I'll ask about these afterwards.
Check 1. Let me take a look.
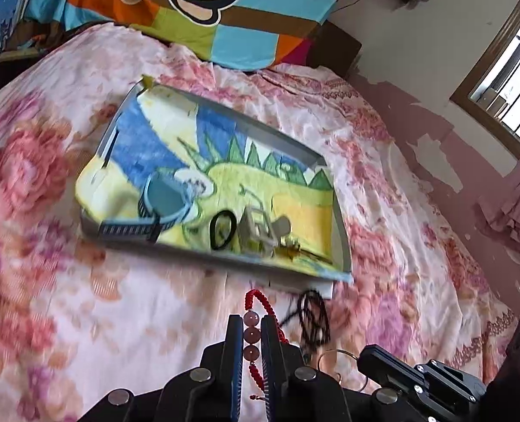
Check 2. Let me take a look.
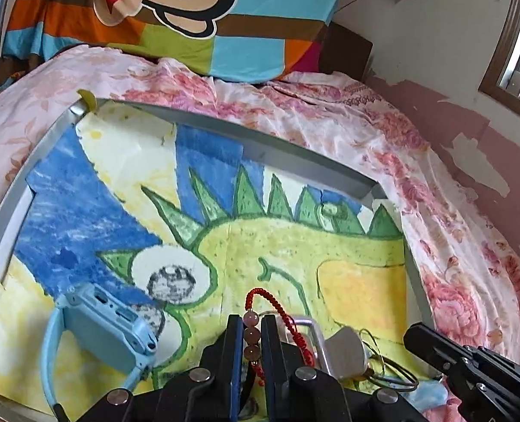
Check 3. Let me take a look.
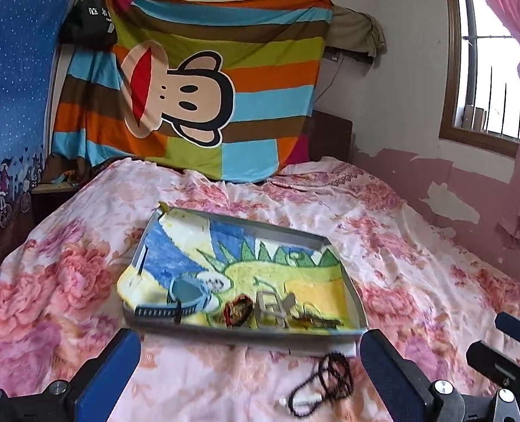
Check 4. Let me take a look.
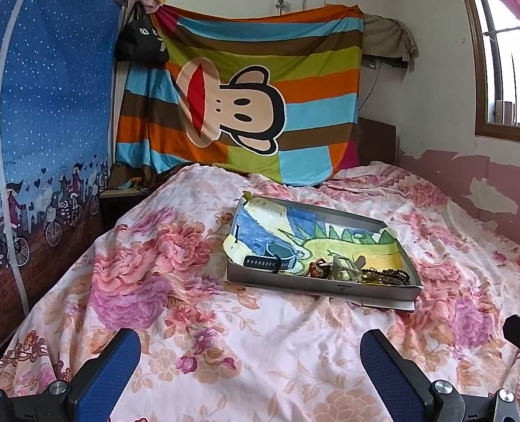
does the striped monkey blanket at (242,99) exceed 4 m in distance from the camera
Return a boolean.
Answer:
False
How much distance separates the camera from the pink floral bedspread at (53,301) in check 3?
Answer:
About 0.264 m.
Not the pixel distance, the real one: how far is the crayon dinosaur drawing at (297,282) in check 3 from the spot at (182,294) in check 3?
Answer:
About 0.214 m.
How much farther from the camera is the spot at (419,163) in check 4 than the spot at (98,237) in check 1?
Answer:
1.473 m.
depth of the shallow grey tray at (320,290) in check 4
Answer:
About 0.391 m.
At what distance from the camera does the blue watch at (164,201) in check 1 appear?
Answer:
About 0.254 m.
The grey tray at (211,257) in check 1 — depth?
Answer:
About 0.264 m.
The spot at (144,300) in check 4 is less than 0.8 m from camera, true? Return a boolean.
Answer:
True
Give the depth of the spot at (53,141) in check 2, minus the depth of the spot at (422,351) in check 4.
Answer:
-0.117 m.
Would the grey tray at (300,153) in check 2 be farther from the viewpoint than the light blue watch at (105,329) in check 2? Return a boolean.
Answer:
True
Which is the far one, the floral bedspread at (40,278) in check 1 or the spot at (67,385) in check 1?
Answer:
The floral bedspread at (40,278) in check 1.
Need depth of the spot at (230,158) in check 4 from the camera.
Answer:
About 1.364 m.
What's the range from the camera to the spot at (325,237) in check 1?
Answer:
About 0.415 m.
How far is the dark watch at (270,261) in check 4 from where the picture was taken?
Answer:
About 0.367 m.
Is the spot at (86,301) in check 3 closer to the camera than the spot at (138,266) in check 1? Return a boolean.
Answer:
False
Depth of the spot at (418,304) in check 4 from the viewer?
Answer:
About 0.397 m.
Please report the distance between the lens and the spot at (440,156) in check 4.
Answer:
About 1.444 m.
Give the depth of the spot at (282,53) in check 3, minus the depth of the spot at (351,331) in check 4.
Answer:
1.214 m.
